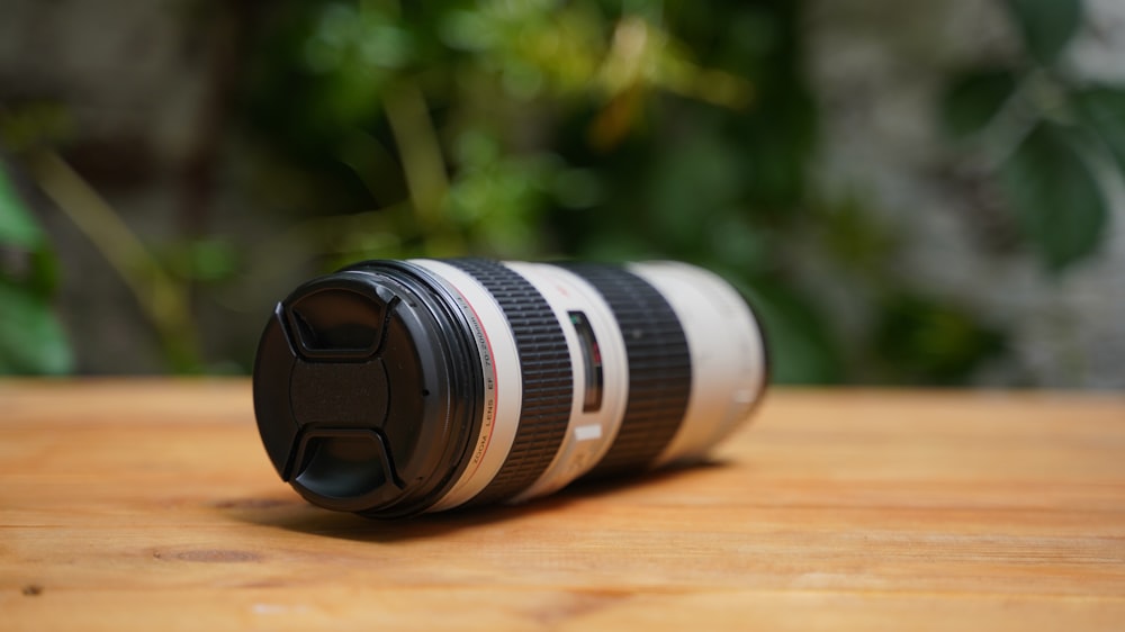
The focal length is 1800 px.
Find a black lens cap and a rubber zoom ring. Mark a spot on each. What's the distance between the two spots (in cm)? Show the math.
Black lens cap: at (368, 390), depth ≈ 54.6 cm
Rubber zoom ring: at (533, 373), depth ≈ 57.2 cm
Difference across the image ≈ 5.0 cm
Depth difference = 57.2 − 54.6 = 2.6 cm
Total distance = √(difference across the image² + depth difference²) = √(5.0² + 2.6²) = 5.6 cm
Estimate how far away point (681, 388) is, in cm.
65.1
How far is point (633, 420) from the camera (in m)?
0.63
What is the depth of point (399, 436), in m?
0.54
